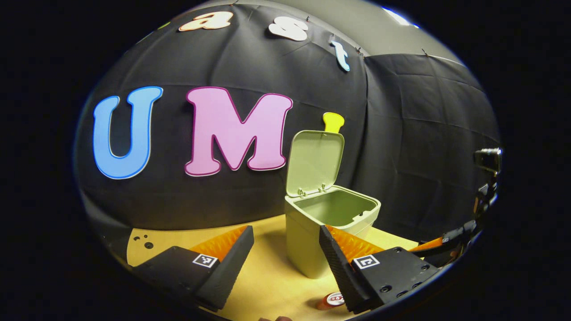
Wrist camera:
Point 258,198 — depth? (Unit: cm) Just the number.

54.7

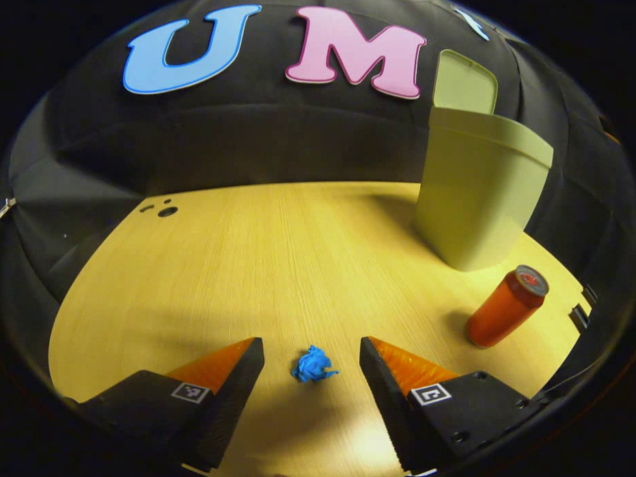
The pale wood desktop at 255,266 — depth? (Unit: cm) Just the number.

30.3

